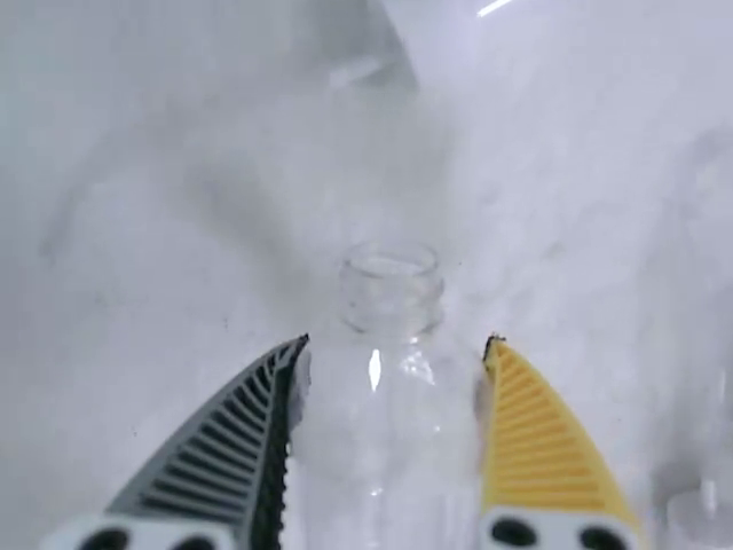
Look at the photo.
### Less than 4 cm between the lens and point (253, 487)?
Nope

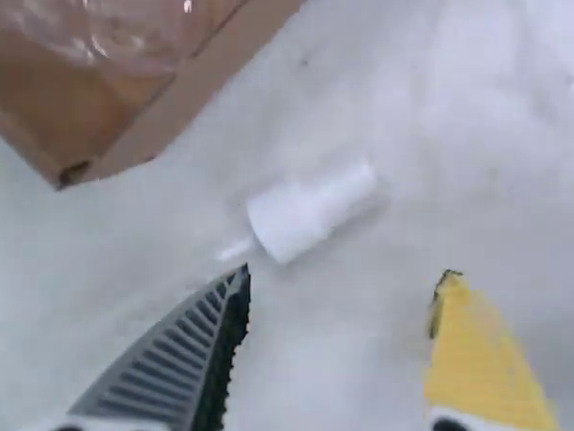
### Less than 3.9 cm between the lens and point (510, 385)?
Nope

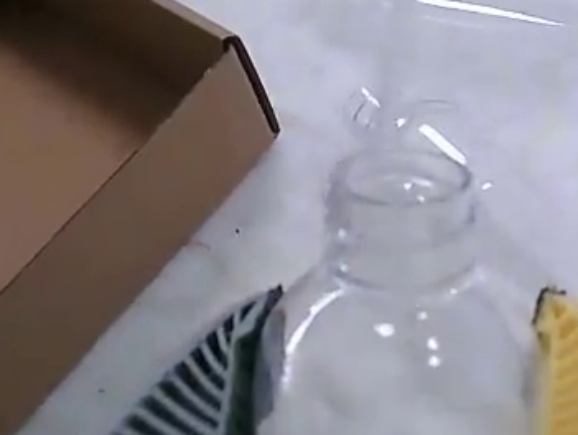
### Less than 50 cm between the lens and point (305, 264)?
Yep

